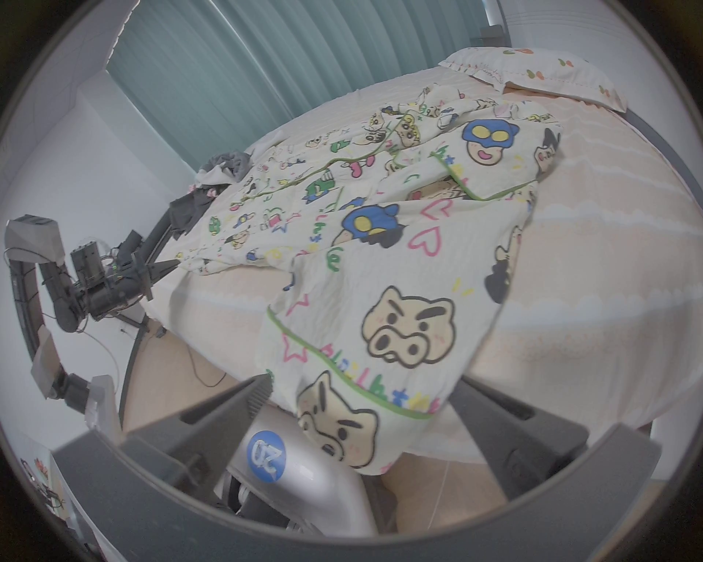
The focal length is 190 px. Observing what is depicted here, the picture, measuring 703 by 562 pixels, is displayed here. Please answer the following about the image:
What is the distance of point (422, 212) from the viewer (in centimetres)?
12.8

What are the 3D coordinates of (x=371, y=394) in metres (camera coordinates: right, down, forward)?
(0.010, 0.056, 0.085)

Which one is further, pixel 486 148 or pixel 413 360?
pixel 486 148

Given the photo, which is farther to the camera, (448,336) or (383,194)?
(383,194)

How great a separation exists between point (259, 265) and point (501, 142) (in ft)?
0.834

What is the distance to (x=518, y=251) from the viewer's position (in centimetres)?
9.7

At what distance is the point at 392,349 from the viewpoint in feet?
0.304

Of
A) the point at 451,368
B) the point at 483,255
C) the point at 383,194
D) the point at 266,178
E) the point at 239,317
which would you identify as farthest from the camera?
the point at 266,178

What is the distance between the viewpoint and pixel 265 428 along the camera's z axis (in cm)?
27.9

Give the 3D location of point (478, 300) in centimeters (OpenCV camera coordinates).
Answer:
(6.8, 1.0, 8.9)

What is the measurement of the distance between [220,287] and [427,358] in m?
0.255

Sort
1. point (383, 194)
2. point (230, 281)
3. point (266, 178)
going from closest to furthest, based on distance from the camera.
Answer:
point (383, 194)
point (230, 281)
point (266, 178)

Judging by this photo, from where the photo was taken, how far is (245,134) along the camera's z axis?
1.447 meters

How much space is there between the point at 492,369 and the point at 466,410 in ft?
0.087

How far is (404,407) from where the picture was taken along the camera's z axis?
77 mm

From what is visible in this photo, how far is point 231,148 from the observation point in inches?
62.61

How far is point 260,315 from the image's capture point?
166mm

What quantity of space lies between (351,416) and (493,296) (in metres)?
0.098

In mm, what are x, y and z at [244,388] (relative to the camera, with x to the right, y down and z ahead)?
(-47, 47, 70)

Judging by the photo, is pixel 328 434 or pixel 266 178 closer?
pixel 328 434

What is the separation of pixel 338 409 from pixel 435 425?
5.2 cm

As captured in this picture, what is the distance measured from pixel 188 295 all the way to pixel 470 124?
45.2cm

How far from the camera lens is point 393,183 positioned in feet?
0.517
